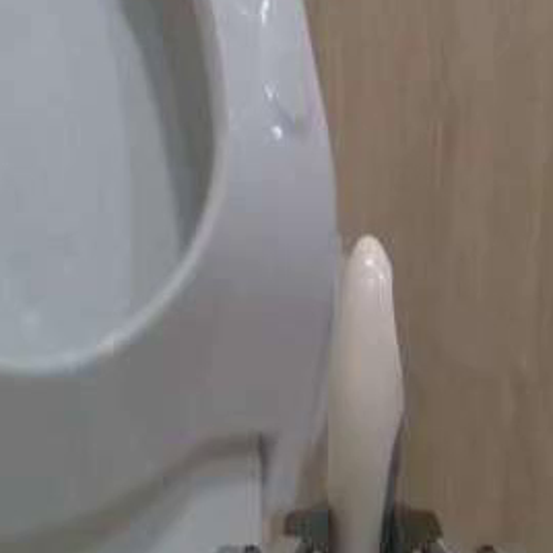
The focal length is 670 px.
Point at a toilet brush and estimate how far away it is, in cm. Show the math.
Pixel: (368, 374)
Edge pixels: (326, 419), (403, 423)
Size in pixels = sqrt((403 - 326)^2 + (423 - 419)^2) = 77 px
True size ≈ 2.1 cm
Depth = focal length * true size / size in pixels = 670 * 2.1 / 77 = 18.3 cm
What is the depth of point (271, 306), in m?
0.384
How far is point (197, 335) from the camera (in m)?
0.351
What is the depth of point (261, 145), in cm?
37.3
